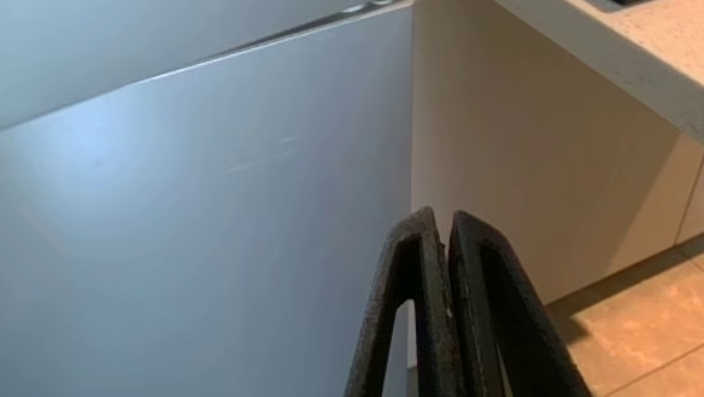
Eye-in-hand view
[request] Please determine whether the surface at x=667, y=157 is closer to the camera than the surface at x=586, y=295.
[reply] Yep
[request] How far is the surface at x=586, y=295 to the surface at x=667, y=157? Use a full sentence.
[reply] Taking depth into account, the surface at x=586, y=295 and the surface at x=667, y=157 are 0.354 m apart.
[request] Work out how far the surface at x=664, y=208 is from the camera's viewpoint. Use a full sentence.
[reply] From the viewpoint of this photo, the surface at x=664, y=208 is 1.376 m away.
[request] What's the 3D distance the surface at x=23, y=374 to the surface at x=336, y=209? Reply in plain English.
[reply] Straight-line distance, the surface at x=23, y=374 to the surface at x=336, y=209: 0.368 m.
[request] Compute the depth of the surface at x=40, y=349 in camera coordinates. Use a full sentence.
[reply] The depth of the surface at x=40, y=349 is 0.785 m.
